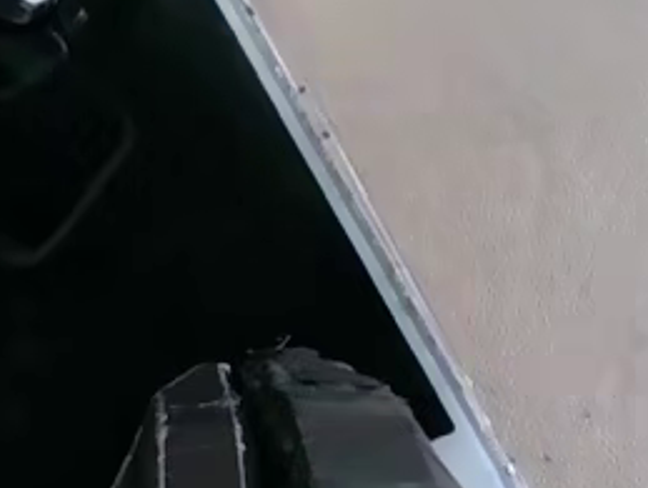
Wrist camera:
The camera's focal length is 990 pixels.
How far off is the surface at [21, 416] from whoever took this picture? about 0.108 meters
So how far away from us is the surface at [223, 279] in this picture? about 0.116 meters
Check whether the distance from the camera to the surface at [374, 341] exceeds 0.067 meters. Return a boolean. true
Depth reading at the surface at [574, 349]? about 0.119 meters
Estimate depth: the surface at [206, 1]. about 0.132 meters
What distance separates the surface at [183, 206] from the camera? about 0.120 meters
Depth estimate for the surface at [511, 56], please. about 0.132 meters
